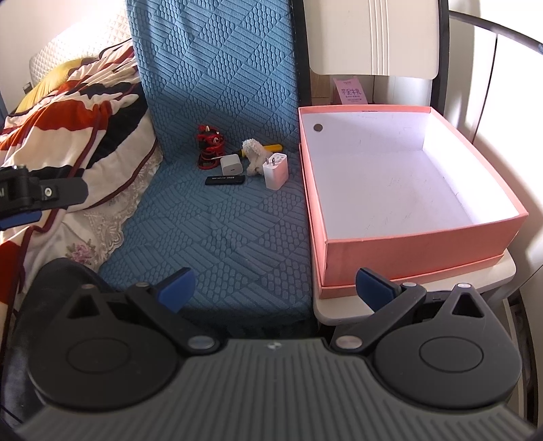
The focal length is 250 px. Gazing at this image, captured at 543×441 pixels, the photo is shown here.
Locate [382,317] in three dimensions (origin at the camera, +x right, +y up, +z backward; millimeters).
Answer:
(32, -33, -66)

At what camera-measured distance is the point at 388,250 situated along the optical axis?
0.232m

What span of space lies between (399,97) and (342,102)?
0.337 meters

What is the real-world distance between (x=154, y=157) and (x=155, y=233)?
8.77 inches

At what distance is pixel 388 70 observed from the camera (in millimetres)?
420

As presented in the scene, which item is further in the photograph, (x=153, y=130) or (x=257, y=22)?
(x=153, y=130)

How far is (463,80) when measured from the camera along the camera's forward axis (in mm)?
455

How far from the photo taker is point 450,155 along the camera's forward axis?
398mm

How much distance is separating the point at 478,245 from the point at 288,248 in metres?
0.271

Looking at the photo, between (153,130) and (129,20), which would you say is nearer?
(129,20)

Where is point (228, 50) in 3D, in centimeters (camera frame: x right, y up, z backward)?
(-9.5, 30.8, -42.2)

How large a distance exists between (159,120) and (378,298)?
0.582m

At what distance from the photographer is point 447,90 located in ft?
1.768

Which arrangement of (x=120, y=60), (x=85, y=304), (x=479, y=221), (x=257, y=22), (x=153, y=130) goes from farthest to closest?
(x=120, y=60) > (x=153, y=130) > (x=257, y=22) > (x=479, y=221) > (x=85, y=304)

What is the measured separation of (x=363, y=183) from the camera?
45.6cm

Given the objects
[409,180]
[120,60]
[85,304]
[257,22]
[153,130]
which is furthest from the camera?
[120,60]

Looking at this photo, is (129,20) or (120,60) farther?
(120,60)

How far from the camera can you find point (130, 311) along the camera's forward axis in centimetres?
7.2

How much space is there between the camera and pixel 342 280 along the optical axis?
272 mm

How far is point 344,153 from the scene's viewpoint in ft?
1.734

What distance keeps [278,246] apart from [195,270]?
131mm

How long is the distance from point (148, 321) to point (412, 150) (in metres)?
0.599

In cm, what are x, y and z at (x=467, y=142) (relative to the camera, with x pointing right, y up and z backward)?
(33.4, 11.2, -33.7)
